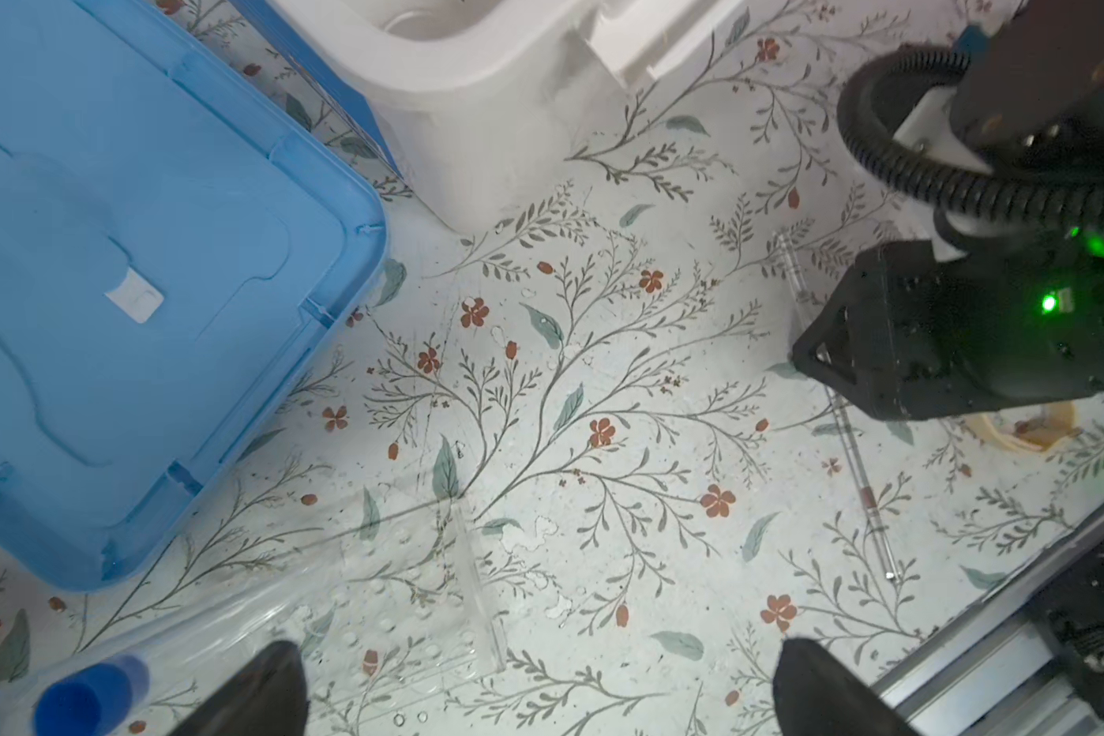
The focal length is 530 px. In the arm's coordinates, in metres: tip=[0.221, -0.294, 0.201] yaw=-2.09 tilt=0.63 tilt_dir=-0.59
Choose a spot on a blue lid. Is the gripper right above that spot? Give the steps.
Blue lid: at (106, 245)
Spot straight below the gripper: (523, 533)
Error right in the picture ≈ -0.228 m
Error up in the picture ≈ 0.146 m
Picture right, in the arm's axes = (cos(yaw), sin(yaw)) = (cos(-2.09), sin(-2.09)) = (-0.496, -0.868)
Picture up, in the arm's axes = (-sin(yaw), cos(yaw)) = (0.868, -0.496)
Move = error right · picture right + error up · picture up = -0.228 · (-0.496, -0.868) + 0.146 · (0.868, -0.496) = (0.240, 0.125) m
Target = tip + move = (0.221, -0.294) + (0.240, 0.125) = (0.461, -0.169) m
Length of the move = √(0.240² + 0.125²) = 0.271 m
Lined up (within 0.02 m)? 0.271 ≥ 0.02, so no
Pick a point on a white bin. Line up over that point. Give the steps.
White bin: at (485, 71)
Spot straight below the gripper: (523, 533)
Error right in the picture ≈ -0.014 m
Error up in the picture ≈ 0.127 m
Picture right, in the arm's axes = (cos(yaw), sin(yaw)) = (cos(-2.09), sin(-2.09)) = (-0.496, -0.868)
Picture up, in the arm's axes = (-sin(yaw), cos(yaw)) = (0.868, -0.496)
Move = error right · picture right + error up · picture up = -0.014 · (-0.496, -0.868) + 0.127 · (0.868, -0.496) = (0.117, -0.051) m
Target = tip + move = (0.221, -0.294) + (0.117, -0.051) = (0.338, -0.345) m
Length of the move = √(0.117² + (-0.051)²) = 0.128 m
Already lined up (within 0.02 m)? 0.128 ≥ 0.02, so no
